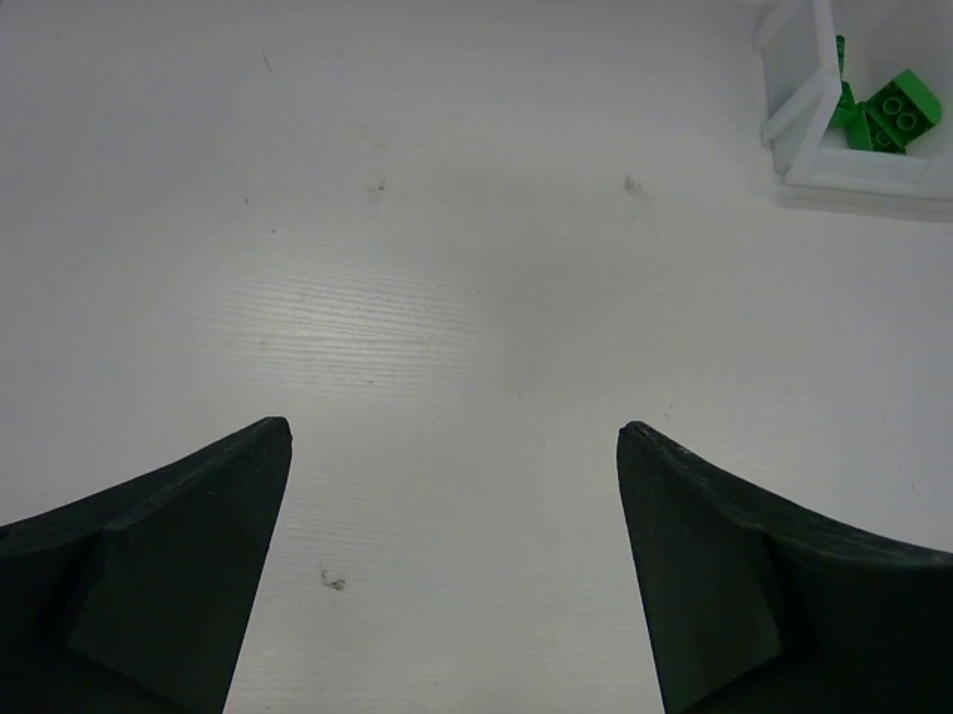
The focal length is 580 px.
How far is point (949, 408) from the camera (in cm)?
43.9
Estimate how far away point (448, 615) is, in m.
0.36
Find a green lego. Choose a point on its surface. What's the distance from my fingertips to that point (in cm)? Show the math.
Where the fingertips would meet: pixel (448, 432), depth ≈ 14.9 cm
Green lego: pixel (904, 110), depth ≈ 43.7 cm
Forward = object depth − fingertip depth = 43.7 − 14.9 = 28.8 cm
Right of the fingertips ≈ 33.6 cm
Down from the fingertips ≈ -21.1 cm
Straight-line distance = √(forward² + right² + down²) = √(28.8² + 33.6² + (-21.1)²) = 49.0 cm
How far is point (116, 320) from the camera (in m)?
0.38
